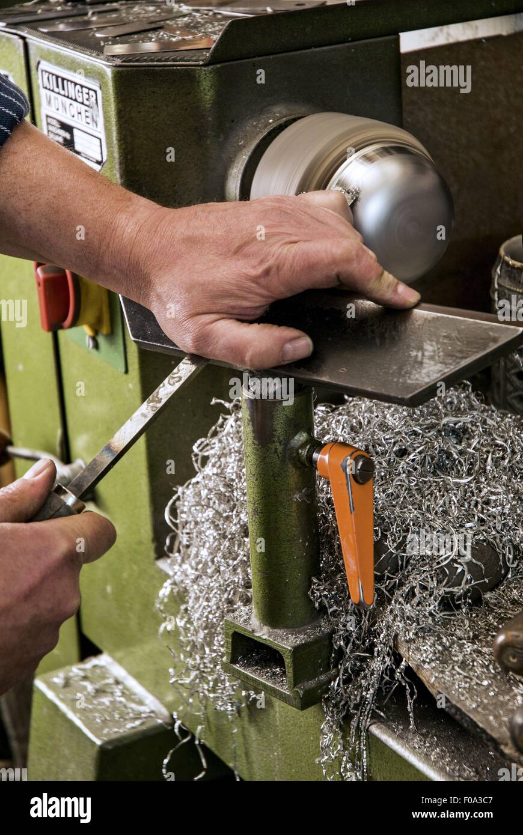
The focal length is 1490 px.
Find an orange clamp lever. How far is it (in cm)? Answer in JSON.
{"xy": [353, 514], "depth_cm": 82.2}
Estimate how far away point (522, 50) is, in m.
1.099
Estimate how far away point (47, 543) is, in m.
0.872
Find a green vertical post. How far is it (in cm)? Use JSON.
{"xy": [281, 509], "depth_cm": 85.9}
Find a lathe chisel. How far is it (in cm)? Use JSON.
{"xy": [118, 444], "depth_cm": 86.8}
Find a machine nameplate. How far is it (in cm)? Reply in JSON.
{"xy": [73, 113], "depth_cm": 101.6}
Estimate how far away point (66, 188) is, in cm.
92.3
